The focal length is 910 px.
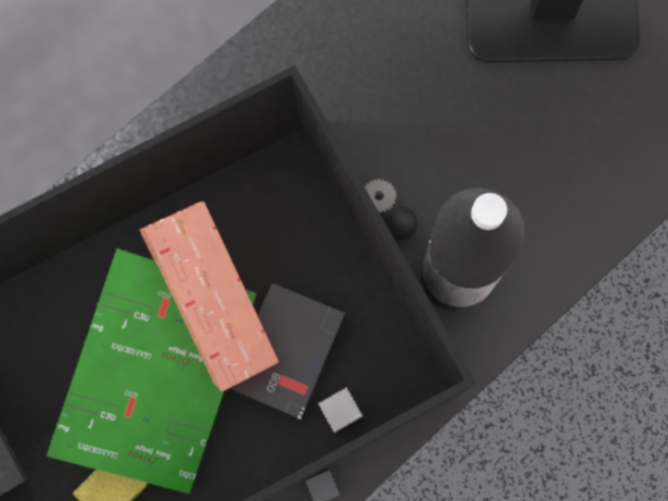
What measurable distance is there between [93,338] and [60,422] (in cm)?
10.0

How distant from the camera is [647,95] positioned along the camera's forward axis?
3.861 feet

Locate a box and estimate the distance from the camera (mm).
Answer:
[210,295], 995 mm

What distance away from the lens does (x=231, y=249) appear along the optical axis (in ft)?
3.760

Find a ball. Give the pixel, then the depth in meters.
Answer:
(401, 222), 1.106 meters

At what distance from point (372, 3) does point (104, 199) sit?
0.445m

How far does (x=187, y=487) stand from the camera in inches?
41.45

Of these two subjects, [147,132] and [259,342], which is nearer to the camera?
[259,342]

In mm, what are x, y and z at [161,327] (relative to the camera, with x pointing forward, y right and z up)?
(1034, -195, -87)

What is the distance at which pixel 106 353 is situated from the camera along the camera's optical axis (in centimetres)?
102.2

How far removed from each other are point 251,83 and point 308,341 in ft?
1.164

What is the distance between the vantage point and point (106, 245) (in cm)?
115.2

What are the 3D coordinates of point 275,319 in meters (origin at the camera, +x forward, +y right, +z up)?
(1.092, -0.070, -0.083)

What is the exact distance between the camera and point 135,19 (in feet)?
4.328

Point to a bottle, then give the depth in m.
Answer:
[470,248], 0.871 m

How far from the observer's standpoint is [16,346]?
1.127 meters

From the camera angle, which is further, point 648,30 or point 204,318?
point 648,30

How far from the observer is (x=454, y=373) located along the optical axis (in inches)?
38.73

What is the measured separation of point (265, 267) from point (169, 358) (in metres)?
0.176
